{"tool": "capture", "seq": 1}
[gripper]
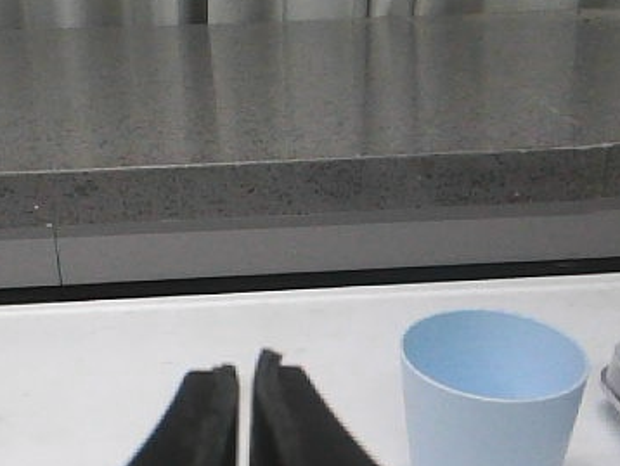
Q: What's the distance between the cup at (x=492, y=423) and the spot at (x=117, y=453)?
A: It comes to 194mm.
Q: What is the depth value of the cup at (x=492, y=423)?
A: Approximately 336mm.
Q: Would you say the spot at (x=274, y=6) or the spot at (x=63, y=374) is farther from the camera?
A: The spot at (x=274, y=6) is more distant.
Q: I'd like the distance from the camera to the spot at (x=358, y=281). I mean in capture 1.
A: The depth is 612mm.
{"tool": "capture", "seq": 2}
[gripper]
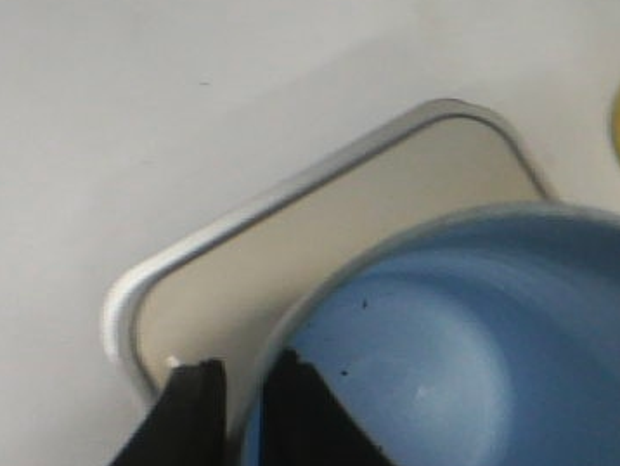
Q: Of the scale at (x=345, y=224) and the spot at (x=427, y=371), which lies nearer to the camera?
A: The spot at (x=427, y=371), by the look of it.
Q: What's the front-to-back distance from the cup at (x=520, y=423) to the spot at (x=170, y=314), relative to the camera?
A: 58mm more distance.
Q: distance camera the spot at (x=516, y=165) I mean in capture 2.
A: I'd estimate 272mm.
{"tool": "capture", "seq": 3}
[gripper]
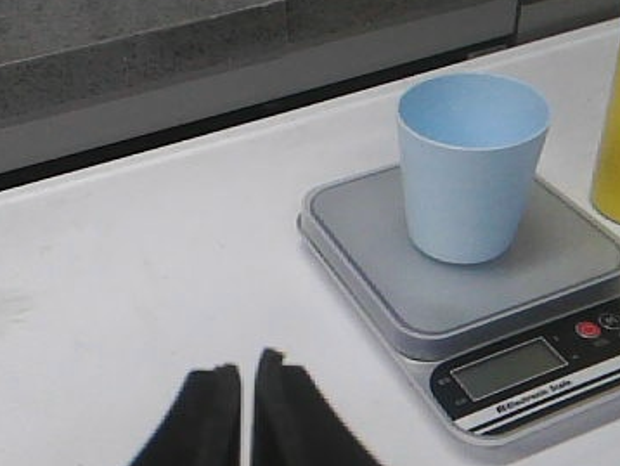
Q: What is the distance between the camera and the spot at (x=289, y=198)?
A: Approximately 583mm.
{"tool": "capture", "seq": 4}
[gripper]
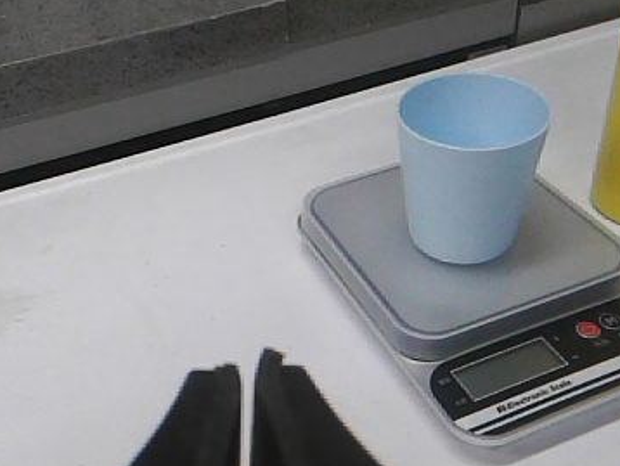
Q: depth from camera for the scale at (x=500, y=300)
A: The camera is 448mm from the scale at (x=500, y=300).
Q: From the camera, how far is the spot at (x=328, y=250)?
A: The depth is 495mm.
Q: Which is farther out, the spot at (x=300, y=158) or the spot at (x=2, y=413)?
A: The spot at (x=300, y=158), by depth.
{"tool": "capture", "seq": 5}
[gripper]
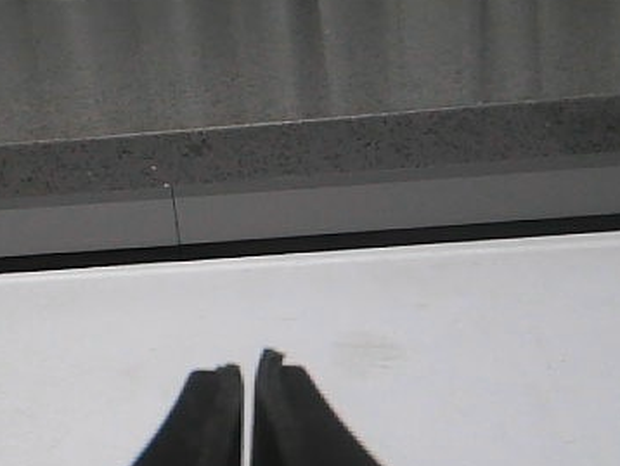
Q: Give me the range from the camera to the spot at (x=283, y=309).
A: 520mm or so.
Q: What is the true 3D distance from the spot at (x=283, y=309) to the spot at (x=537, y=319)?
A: That's roughly 147mm.
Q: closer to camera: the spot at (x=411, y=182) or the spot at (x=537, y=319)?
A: Should be the spot at (x=537, y=319).
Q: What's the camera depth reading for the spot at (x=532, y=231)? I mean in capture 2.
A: 171mm from the camera.
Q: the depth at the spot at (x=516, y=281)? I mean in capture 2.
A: It's about 179mm away.
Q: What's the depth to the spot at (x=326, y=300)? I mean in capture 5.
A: Looks like 528mm.
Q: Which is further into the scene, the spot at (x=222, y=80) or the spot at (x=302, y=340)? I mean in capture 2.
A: Looks like the spot at (x=222, y=80).
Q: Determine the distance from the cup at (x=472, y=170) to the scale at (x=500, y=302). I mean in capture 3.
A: Roughly 75mm in a straight line.
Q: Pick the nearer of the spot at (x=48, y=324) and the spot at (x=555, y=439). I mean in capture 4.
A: It looks like the spot at (x=555, y=439) is nearer.
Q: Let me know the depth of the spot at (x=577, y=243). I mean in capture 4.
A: It's 479mm away.
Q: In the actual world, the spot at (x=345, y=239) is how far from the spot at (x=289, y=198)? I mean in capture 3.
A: About 103mm, straight-line.
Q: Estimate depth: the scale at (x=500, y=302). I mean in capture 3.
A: 447mm or so.
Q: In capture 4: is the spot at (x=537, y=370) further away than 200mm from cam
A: yes
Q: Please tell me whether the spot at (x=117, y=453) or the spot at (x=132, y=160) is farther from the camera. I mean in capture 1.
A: The spot at (x=132, y=160) is further away.
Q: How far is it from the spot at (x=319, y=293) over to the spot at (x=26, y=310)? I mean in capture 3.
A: 177mm or so.
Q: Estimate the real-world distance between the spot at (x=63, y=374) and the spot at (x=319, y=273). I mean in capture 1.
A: About 198mm apart.
